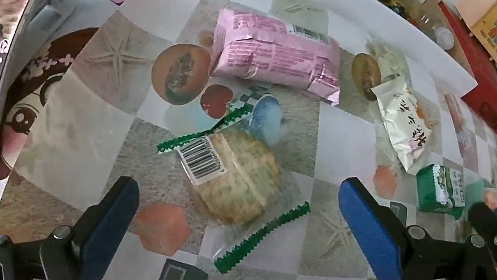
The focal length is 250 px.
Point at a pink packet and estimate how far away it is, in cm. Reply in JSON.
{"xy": [253, 46], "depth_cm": 16.2}
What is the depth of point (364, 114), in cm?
20.7
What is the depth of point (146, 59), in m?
0.168
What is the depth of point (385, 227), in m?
0.069
